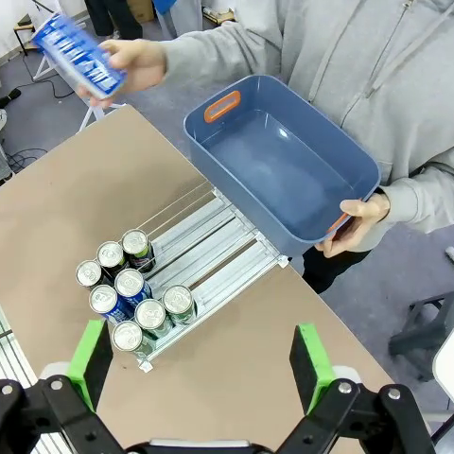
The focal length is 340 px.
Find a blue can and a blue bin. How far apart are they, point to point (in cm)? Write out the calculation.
Blue can: pixel (131, 286), depth ~ 57.9 cm
Blue bin: pixel (285, 165), depth ~ 59.2 cm
Gap across the image ~ 34.6 cm
Depth gap = 59.2 - 57.9 = 1.3 cm
Distance = sqrt(gap across the image**2 + depth gap**2) = sqrt(34.6**2 + 1.3**2) = 34.6 cm
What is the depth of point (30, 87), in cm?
236.7
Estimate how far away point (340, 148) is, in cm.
53.5
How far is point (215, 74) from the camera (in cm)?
57.6
